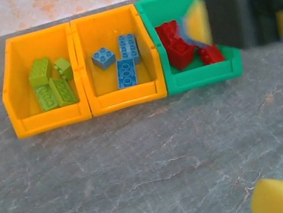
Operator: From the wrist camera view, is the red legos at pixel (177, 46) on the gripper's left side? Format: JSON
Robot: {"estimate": false}
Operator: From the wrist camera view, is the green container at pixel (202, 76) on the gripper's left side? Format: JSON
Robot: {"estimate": false}
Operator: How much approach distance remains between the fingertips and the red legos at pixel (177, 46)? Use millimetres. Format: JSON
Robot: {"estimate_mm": 385}
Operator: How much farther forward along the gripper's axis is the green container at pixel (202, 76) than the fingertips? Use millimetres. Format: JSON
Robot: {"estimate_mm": 323}
